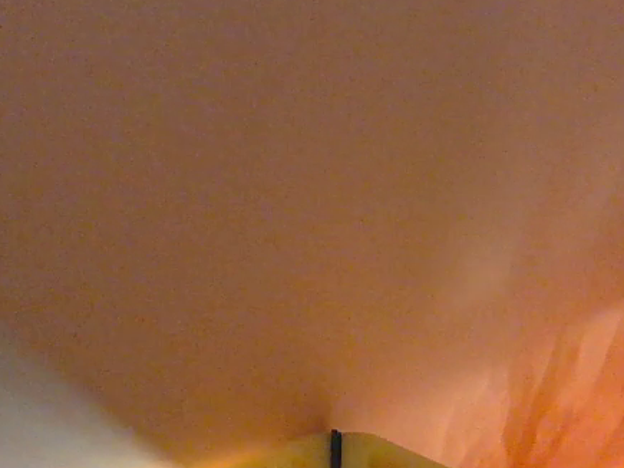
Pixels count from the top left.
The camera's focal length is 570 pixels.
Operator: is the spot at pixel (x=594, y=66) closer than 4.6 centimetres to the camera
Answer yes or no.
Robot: No.
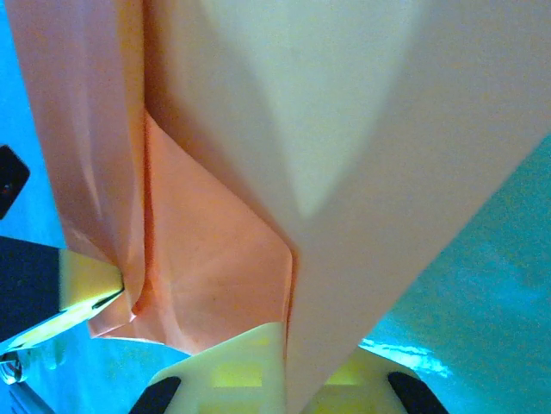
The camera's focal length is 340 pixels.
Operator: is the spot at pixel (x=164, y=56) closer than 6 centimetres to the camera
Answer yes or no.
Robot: No.
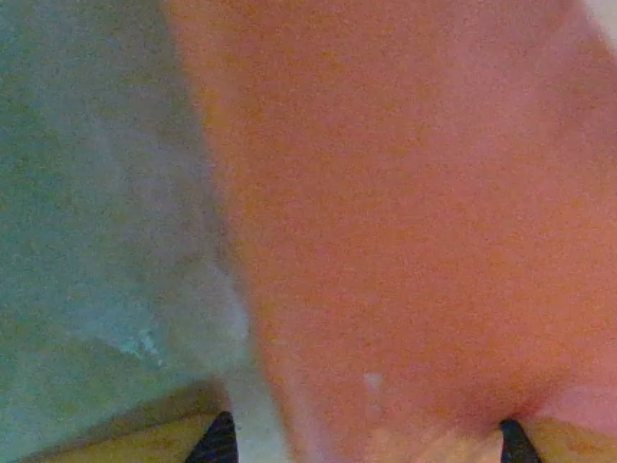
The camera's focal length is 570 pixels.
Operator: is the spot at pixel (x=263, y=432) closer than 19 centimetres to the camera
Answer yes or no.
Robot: Yes.
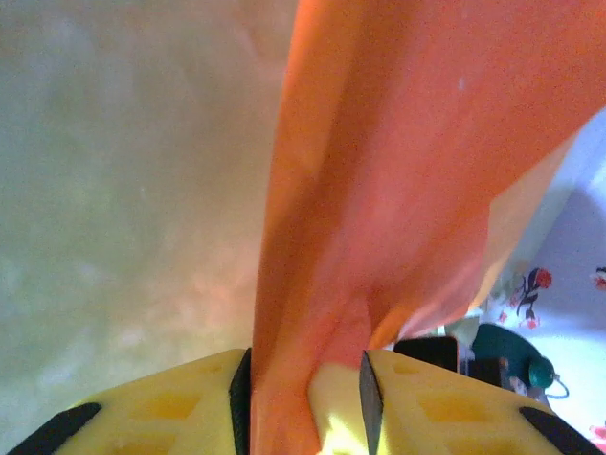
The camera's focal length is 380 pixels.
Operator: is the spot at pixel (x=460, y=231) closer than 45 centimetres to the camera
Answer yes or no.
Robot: Yes.
